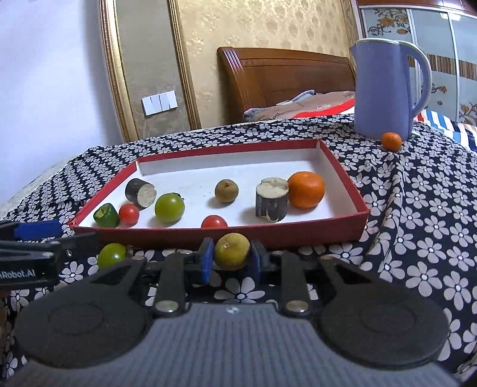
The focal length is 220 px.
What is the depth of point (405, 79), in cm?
32.8
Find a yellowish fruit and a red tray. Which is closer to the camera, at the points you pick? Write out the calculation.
Yellowish fruit: pixel (232, 251), depth ≈ 12.5 cm
Red tray: pixel (346, 175), depth ≈ 22.1 cm
Compare the depths: 12.5 < 22.1
Answer: yellowish fruit
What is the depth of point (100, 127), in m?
0.93
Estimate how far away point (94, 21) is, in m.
0.70
